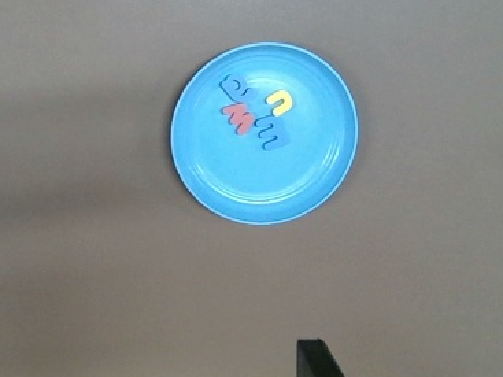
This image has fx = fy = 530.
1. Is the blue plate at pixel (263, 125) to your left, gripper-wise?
no
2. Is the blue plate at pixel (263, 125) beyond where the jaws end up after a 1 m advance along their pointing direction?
no
